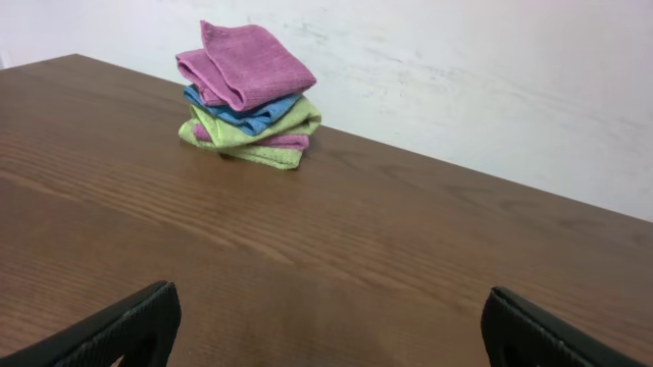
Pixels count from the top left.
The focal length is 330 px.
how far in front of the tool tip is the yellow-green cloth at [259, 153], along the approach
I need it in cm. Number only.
35.1
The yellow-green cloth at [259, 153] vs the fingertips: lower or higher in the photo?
Higher
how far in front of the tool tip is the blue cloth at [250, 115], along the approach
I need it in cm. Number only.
34.3
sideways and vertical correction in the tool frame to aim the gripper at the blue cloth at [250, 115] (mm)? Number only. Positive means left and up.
[+100, -35]
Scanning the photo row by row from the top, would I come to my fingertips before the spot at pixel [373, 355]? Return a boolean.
True
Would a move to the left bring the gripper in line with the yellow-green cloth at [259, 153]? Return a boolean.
True
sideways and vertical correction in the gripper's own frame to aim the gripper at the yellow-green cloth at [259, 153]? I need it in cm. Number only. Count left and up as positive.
[+9.5, -8.8]
